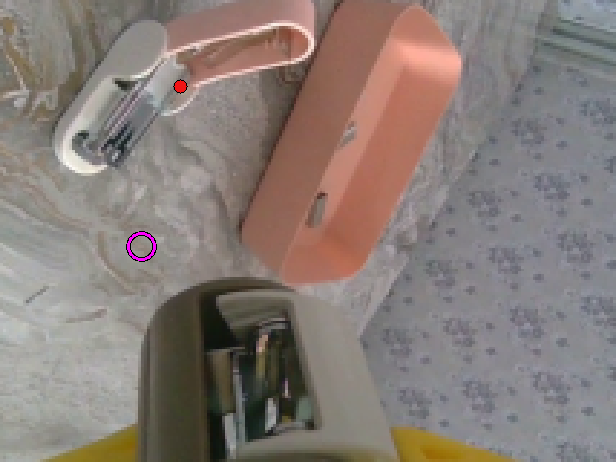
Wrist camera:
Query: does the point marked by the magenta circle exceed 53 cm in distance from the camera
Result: no
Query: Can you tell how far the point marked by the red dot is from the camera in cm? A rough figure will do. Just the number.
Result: 21
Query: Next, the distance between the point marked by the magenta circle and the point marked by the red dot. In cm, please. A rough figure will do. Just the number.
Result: 10
